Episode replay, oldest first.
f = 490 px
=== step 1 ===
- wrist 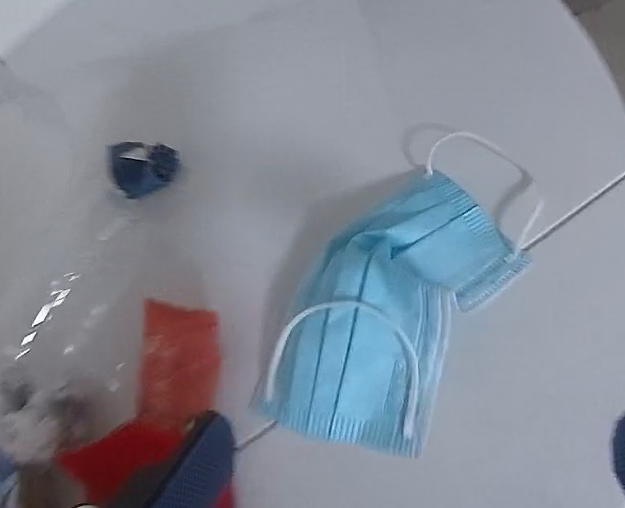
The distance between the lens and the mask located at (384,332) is 200mm.
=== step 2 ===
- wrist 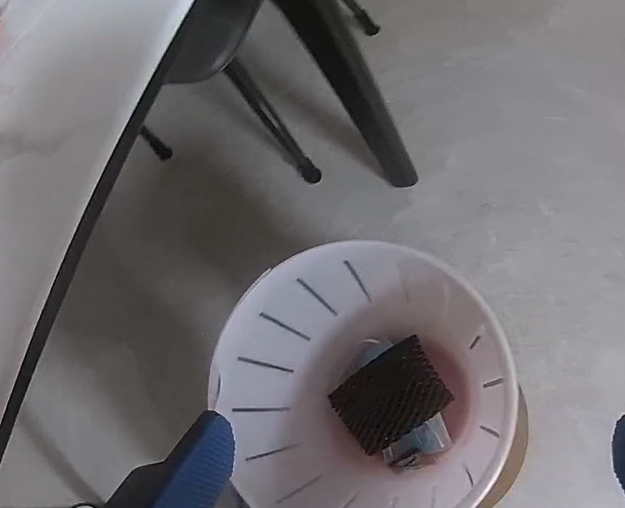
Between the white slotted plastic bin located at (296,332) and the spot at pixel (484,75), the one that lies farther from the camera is the spot at pixel (484,75).
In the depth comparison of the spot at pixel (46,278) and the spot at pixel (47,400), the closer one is the spot at pixel (46,278).
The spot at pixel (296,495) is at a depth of 406mm.
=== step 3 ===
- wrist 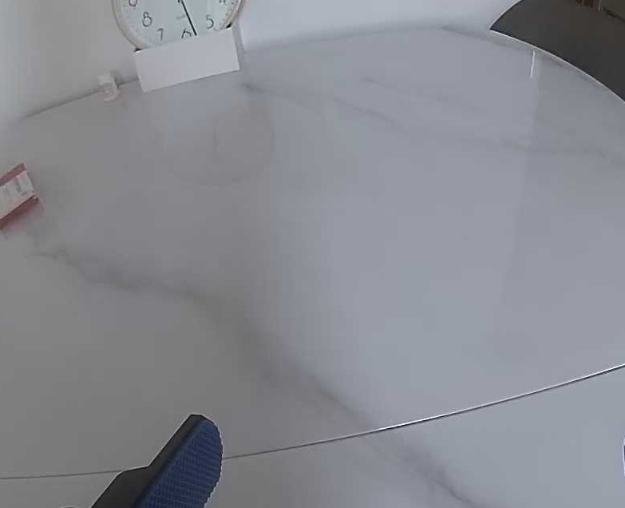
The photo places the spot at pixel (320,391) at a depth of 389mm.
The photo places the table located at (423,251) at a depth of 479mm.
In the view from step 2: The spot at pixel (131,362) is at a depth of 1055mm.
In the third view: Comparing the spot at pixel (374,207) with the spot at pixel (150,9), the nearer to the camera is the spot at pixel (374,207).
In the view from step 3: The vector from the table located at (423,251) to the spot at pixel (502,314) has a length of 105mm.
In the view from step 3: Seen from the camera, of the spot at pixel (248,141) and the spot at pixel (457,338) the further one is the spot at pixel (248,141).
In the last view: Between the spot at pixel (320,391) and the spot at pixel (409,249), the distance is 174mm.
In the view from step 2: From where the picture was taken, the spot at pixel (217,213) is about 1090mm away.
